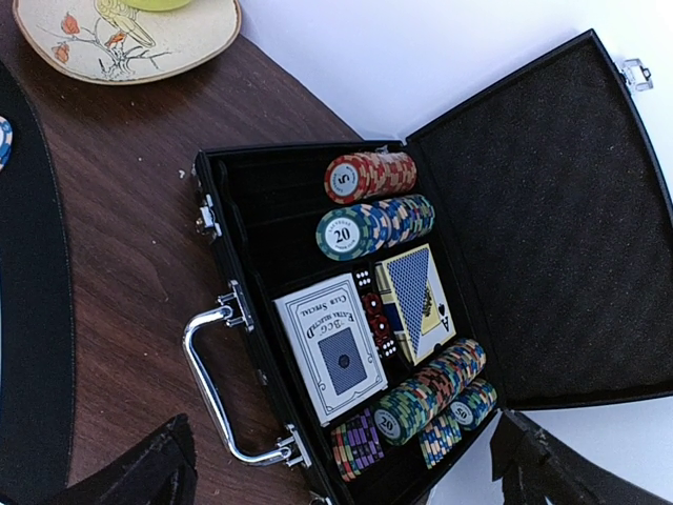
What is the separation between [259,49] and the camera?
30.7 cm

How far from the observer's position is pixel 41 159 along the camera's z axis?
0.17 m

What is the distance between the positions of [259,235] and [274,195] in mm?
41

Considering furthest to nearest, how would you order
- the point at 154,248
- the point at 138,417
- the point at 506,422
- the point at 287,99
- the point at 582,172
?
the point at 287,99 → the point at 582,172 → the point at 154,248 → the point at 138,417 → the point at 506,422

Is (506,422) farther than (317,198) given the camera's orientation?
No

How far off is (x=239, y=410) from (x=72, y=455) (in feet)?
0.37

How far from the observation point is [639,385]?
0.22 m

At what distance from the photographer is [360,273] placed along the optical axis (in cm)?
27.5

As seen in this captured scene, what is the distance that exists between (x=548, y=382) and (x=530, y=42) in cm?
30.3

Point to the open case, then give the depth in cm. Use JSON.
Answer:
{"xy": [547, 210], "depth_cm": 26.2}

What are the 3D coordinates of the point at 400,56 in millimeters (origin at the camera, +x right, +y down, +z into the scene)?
(52, -171, 283)

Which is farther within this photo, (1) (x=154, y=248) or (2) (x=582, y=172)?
(2) (x=582, y=172)

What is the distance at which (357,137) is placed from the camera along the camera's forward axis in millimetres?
352

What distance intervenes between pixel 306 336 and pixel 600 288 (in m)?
0.24

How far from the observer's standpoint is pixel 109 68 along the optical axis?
0.648 ft

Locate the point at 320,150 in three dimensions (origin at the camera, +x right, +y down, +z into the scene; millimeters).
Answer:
(-17, -78, 276)

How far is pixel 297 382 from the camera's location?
0.20 meters

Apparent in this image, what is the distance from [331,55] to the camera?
303 millimetres
